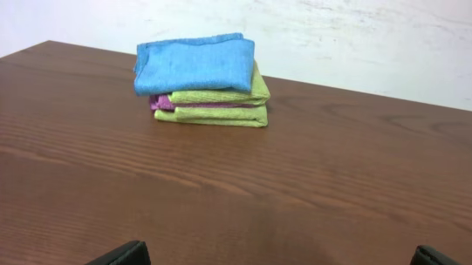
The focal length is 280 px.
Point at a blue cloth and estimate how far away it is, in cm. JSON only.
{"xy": [208, 62], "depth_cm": 40.9}
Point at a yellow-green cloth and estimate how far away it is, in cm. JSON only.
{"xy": [236, 117], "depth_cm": 42.9}
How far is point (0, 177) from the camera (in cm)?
30.5
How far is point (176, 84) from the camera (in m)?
0.39
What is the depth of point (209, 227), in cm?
28.9
